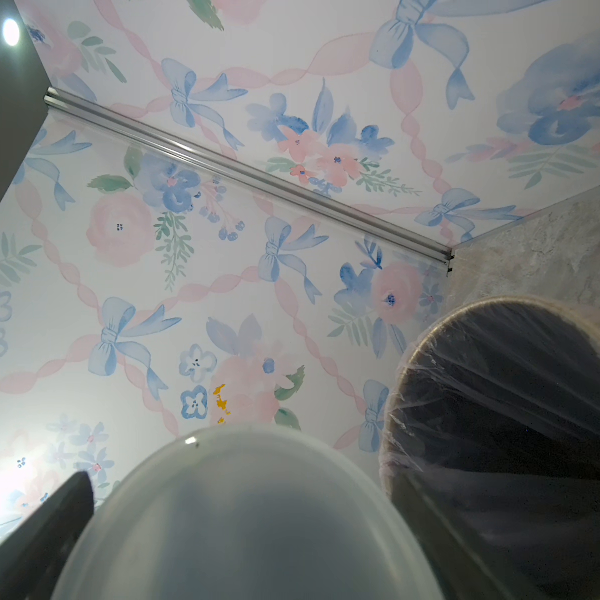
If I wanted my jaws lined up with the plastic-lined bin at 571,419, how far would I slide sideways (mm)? right by 296 mm
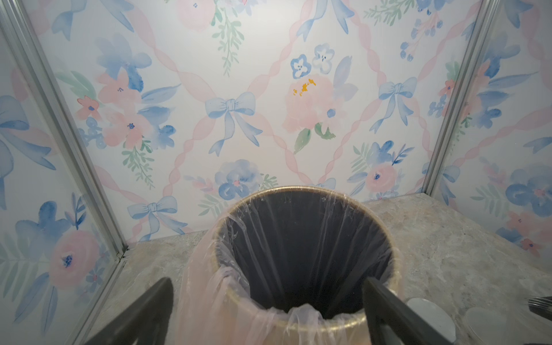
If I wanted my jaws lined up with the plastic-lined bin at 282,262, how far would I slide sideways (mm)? right by 19 mm
